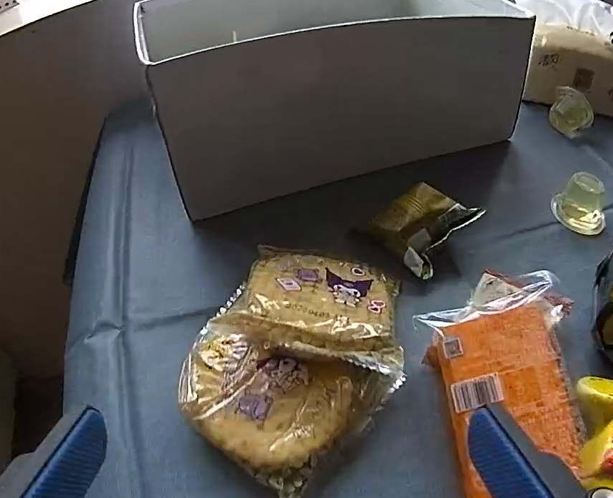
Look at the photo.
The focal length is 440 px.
Find the distance between the open white box @ (335, 86) and the camera. Report lengths in millimetres. Number only.
268
Does the point @ (577, 65) or point (504, 473) sit farther from the camera?
point @ (577, 65)
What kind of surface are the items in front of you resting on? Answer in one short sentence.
They are resting on a surface covered with a dark blue-grey cloth.
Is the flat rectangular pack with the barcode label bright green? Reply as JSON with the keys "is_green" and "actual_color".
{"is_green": false, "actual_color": "orange"}
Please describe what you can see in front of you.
Several packaged items lie on a cloth-covered surface, including two round biscuit-like items in clear wrappers with cartoon prints, a small dark green packet and an orange pack. A large pale open-topped box stands behind them, and two small clear cups with pale contents are on the right. Your two blue gripper fingers show at the bottom of the view.
Let me know the depth of the dark small pack @ (417, 225). Report lengths in millimetres. Number only.
250
